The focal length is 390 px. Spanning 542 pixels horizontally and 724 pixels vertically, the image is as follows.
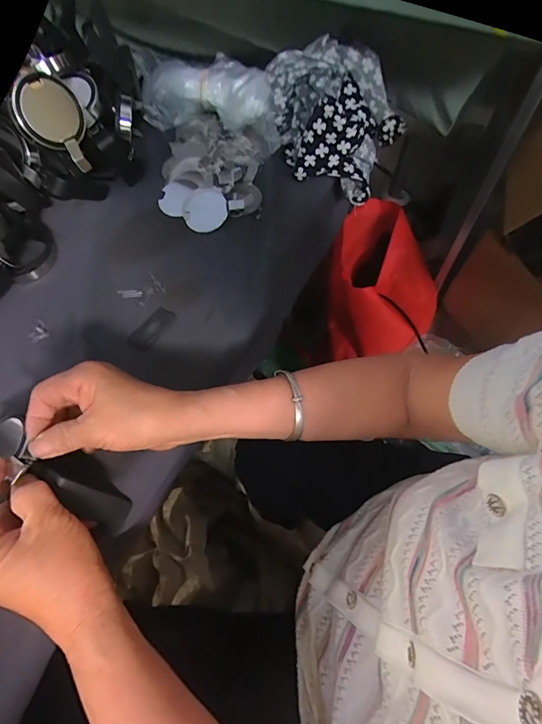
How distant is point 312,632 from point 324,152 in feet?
1.72

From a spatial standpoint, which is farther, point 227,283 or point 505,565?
point 227,283

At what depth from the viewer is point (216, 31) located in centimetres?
66.6

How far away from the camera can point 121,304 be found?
418mm

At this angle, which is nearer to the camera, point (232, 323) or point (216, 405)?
point (216, 405)

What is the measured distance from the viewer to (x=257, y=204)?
498mm

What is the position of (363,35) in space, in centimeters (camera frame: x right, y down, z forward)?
(11.6, -41.2, 49.5)

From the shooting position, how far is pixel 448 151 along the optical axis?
0.74 meters

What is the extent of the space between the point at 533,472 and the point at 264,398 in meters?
0.18

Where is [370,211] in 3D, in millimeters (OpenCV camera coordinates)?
(200, -304, 792)

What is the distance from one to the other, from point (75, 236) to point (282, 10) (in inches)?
17.42

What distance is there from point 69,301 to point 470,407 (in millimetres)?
395

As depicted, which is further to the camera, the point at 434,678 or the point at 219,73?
the point at 219,73

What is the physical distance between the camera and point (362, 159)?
1.822 ft

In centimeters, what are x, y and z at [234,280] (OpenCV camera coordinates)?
(-4.0, -9.1, 43.4)

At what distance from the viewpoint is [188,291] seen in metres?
0.43

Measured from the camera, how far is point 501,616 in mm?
173

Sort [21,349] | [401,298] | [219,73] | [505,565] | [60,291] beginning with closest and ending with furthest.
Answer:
[505,565] → [21,349] → [60,291] → [219,73] → [401,298]

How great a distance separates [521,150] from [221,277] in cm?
59.8

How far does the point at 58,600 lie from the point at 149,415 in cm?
12.3

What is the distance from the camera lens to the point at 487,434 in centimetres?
26.1

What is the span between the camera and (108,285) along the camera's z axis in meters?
0.43

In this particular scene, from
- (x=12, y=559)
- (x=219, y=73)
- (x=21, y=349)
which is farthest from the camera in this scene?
(x=219, y=73)
